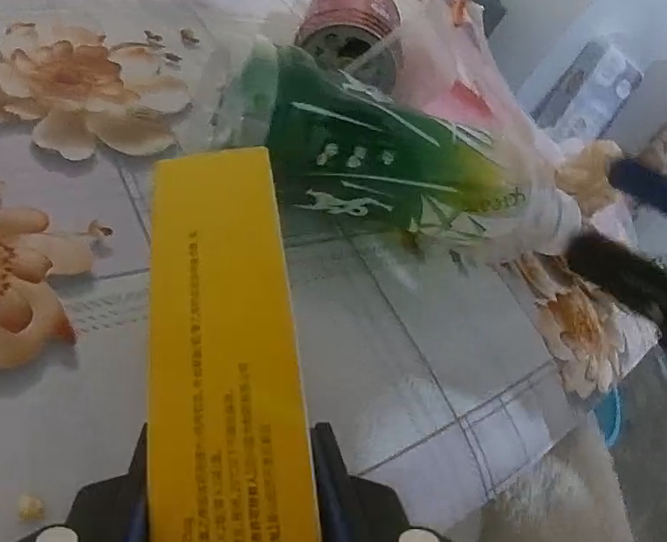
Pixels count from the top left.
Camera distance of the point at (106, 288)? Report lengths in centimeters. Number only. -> 18.5
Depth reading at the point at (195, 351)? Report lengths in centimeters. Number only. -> 10.4
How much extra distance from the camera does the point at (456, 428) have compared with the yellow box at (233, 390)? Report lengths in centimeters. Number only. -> 13.1
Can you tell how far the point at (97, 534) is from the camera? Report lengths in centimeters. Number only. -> 7.5
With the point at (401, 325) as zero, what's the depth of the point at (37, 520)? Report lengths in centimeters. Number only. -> -12.6
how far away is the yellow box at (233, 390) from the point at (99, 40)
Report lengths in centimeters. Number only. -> 26.7
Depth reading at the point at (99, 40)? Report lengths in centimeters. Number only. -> 27.8
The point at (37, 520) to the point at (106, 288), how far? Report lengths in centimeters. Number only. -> 8.9
